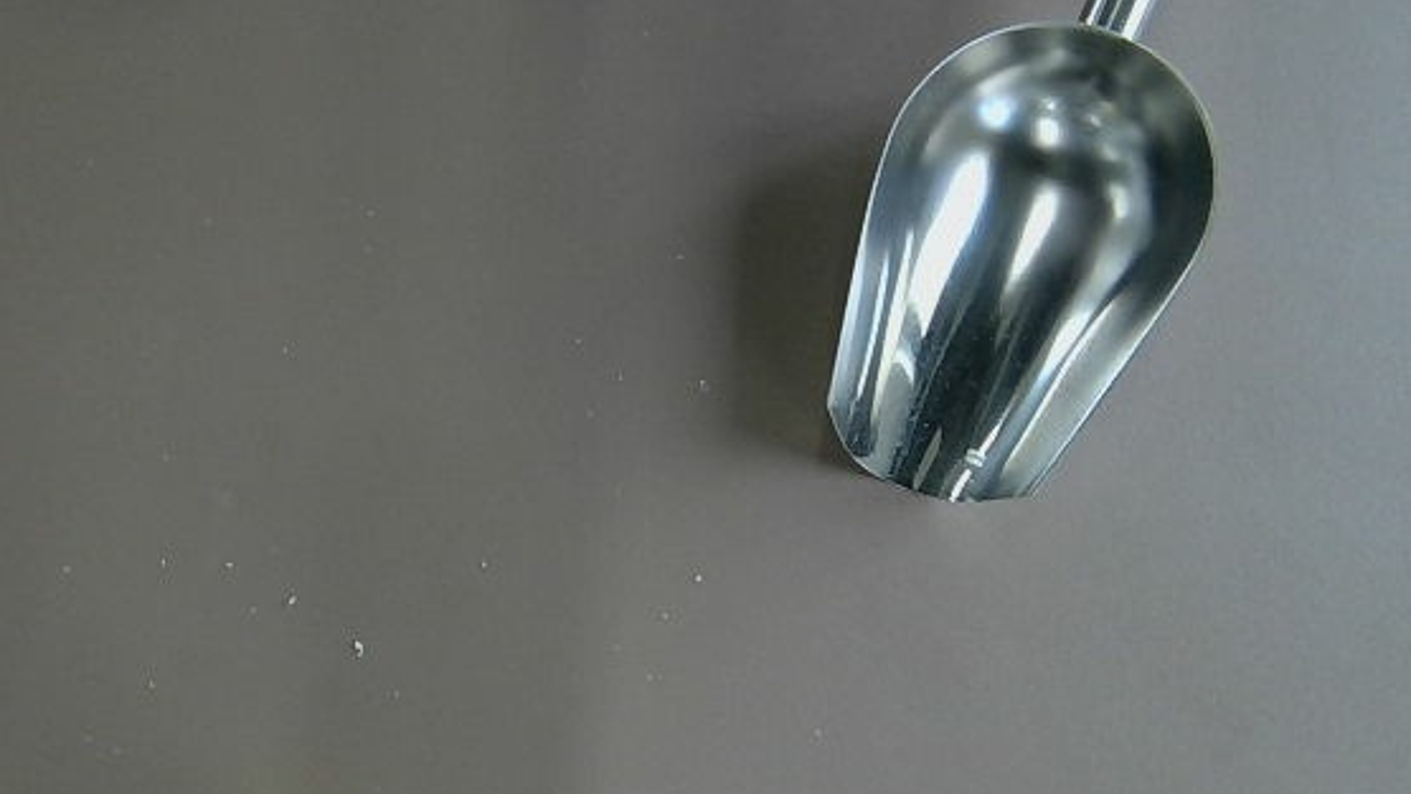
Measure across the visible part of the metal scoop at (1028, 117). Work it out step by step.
Real span ≈ 8.6 cm
Edges: (918, 90), (1211, 163)
Span in the image = √((1211 − 918)² + (163 − 90)²) = 302 px
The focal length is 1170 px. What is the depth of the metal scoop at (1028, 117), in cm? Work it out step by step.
Depth = focal length × real span ÷ span in the image = 1170 × 8.6 ÷ 302 = 33.3 cm
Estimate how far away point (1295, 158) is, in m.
0.38
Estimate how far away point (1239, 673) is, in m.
0.37
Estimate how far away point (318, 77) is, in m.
0.40
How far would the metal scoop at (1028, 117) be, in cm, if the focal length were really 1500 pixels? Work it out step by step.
Depth = focal length × real span ÷ span in the image = 1500 × 8.6 ÷ 302 = 42.7 cm
